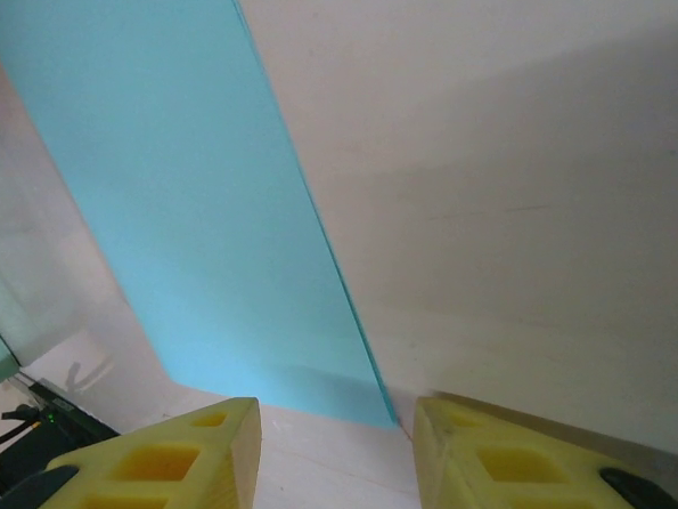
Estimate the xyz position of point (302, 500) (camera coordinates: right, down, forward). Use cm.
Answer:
(-1.5, 9.8, 17.7)

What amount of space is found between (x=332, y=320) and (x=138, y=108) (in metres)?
0.067

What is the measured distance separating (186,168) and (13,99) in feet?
0.274

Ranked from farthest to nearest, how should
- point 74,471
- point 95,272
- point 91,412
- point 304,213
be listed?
1. point 91,412
2. point 95,272
3. point 304,213
4. point 74,471

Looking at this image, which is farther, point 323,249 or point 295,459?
point 295,459

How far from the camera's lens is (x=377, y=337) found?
0.313 ft

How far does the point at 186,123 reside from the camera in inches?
3.77

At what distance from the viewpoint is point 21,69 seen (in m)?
0.127

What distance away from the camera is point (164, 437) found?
0.236ft

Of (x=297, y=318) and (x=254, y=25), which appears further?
(x=297, y=318)

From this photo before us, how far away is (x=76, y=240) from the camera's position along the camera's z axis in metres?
0.174

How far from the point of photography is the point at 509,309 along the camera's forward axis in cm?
7.2

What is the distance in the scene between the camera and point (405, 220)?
0.075 meters

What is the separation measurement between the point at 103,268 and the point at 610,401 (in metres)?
0.171

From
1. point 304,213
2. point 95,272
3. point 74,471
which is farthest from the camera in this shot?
point 95,272

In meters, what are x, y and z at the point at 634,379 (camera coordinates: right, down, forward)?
(0.043, 0.018, 0.066)

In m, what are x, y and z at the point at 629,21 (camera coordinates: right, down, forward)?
(0.029, -0.024, 0.045)

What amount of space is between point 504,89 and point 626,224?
0.022 metres

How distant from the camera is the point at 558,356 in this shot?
7.1cm

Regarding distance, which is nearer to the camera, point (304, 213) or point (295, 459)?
point (304, 213)

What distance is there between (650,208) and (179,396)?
0.196 m

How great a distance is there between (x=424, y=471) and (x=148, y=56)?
0.328ft

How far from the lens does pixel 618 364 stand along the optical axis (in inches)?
2.59
